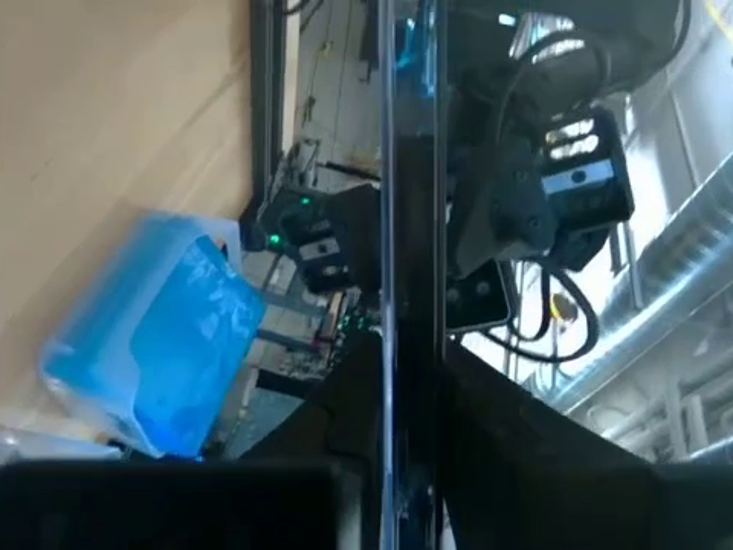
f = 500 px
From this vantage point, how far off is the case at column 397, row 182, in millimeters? Around 80 millimeters.
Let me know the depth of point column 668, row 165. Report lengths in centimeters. Around 358.5 centimeters.
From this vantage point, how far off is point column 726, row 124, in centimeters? Around 316.7 centimeters.
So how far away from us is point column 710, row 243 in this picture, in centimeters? Around 279.9 centimeters.
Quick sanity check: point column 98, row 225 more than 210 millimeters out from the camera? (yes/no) Yes.
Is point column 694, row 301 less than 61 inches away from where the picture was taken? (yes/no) No.
